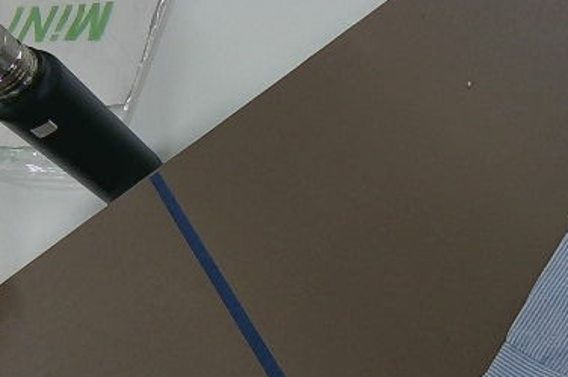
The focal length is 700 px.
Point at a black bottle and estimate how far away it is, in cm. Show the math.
Location: (32, 94)
Edge pixels: (24, 139), (79, 83)
Span in pixels = √((79 − 24)² + (139 − 83)²) = 78 px
Real span ≈ 6.5 cm
Depth = focal length × real span / span in pixels = 700 × 6.5 / 78 = 58.3 cm
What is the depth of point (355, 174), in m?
0.55
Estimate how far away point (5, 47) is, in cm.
53.5
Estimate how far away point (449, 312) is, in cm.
48.1
